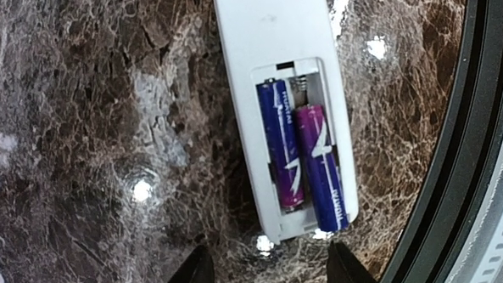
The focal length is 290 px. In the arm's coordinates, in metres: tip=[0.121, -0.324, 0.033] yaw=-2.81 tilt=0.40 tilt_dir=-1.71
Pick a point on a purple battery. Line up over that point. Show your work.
Purple battery: at (276, 108)
Spot straight below the gripper: (260, 229)
Gap right in the picture: about 0.002 m
Gap up in the picture: about 0.052 m
Picture right, in the arm's axes = (cos(yaw), sin(yaw)) = (cos(-2.81), sin(-2.81)) = (-0.946, -0.326)
Picture up, in the arm's axes = (-sin(yaw), cos(yaw)) = (0.326, -0.946)
Move = gap right * picture right + gap up * picture up = 0.002 * (-0.946, -0.326) + 0.052 * (0.326, -0.946) = (0.015, -0.050) m
Goal = tip + move = (0.121, -0.324) + (0.015, -0.050) = (0.136, -0.374) m
Length of the move = sqrt(0.015^2 + (-0.050)^2) = 0.052 m
Already lined up (within 0.02 m)? 0.052 >= 0.02, so no
